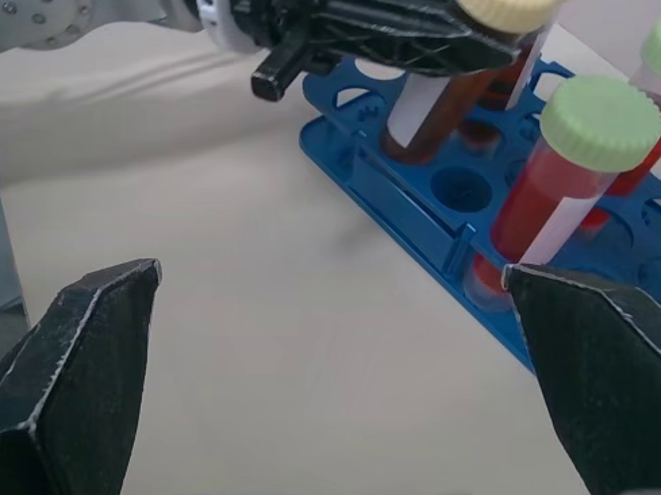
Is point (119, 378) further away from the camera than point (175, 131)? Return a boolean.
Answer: False
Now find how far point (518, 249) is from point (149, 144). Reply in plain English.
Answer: Going straight from point (149, 144) to point (518, 249) covers 20.2 cm.
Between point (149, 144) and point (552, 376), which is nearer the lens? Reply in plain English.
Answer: Weighing point (552, 376) against point (149, 144) for camera distance, the nearer is point (552, 376).
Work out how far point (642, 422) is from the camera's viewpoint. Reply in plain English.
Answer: Relative to the camera, point (642, 422) sits at a depth of 7.1 cm.
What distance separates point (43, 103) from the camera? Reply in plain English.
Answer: From where the picture was taken, point (43, 103) is about 30.5 cm away.
